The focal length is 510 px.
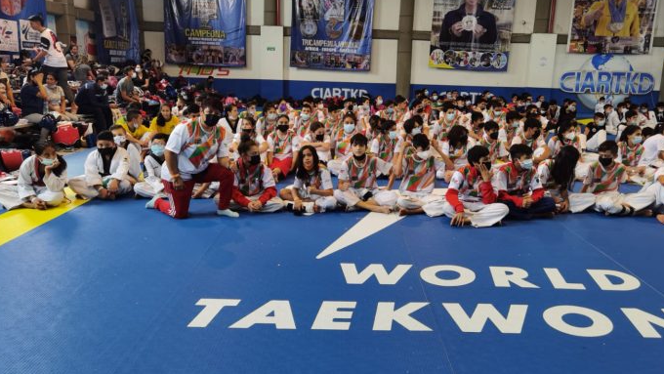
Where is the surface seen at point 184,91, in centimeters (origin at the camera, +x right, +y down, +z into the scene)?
(-424, -275, 1484)

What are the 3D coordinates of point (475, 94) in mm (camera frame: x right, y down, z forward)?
(4971, -3224, 17643)

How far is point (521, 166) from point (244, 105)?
11900 mm

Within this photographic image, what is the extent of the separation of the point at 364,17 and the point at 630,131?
11.1 meters

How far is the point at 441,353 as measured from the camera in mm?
2898

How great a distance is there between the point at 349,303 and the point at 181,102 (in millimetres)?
8485

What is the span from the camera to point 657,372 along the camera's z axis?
2715 millimetres

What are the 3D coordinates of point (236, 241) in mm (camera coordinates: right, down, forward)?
(-872, 501, 4743)

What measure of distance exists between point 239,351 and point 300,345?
0.34 meters

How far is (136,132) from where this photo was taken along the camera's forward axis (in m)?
7.81

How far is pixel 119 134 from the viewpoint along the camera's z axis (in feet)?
21.2

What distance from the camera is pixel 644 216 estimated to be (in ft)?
19.2

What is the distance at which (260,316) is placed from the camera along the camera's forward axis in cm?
329

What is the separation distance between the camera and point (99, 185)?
6088mm

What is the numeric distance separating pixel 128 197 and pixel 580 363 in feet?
17.2

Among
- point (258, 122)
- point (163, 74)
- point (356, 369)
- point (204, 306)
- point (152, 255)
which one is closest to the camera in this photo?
point (356, 369)

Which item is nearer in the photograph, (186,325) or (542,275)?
(186,325)

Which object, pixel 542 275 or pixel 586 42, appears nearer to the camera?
pixel 542 275

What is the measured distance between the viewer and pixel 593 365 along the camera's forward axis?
9.12 ft

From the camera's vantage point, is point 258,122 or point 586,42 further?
point 586,42

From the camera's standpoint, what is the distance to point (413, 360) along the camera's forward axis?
2.83 m

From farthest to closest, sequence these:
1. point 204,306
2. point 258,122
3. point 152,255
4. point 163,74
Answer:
1. point 163,74
2. point 258,122
3. point 152,255
4. point 204,306

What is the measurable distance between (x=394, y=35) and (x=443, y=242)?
44.9ft
